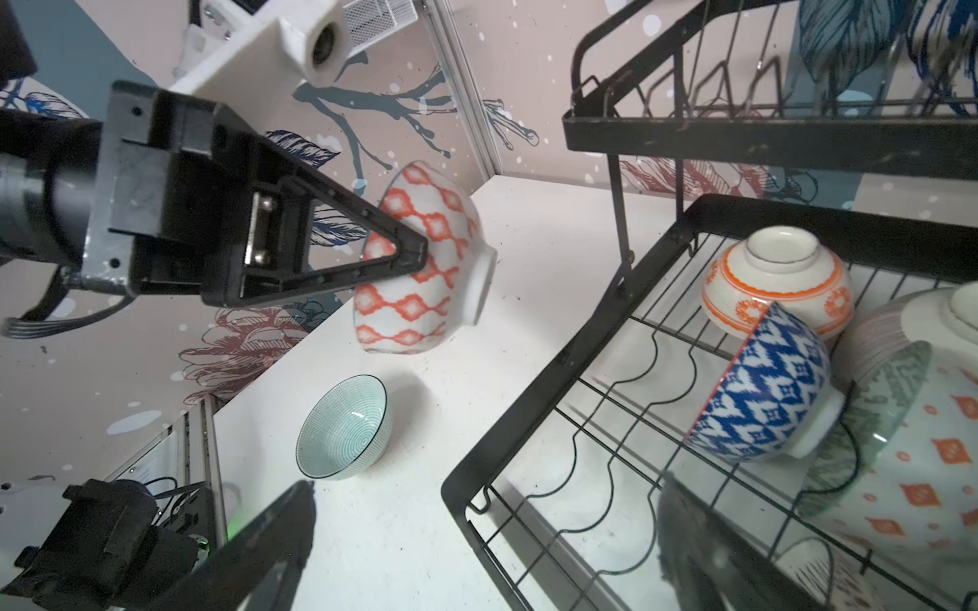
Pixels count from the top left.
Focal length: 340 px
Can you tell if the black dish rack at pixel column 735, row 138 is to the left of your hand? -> No
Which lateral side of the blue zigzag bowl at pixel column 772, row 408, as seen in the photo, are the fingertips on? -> Left
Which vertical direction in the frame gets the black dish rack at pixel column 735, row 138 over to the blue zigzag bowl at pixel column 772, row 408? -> Down
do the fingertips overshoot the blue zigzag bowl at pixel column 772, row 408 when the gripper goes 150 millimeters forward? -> Yes
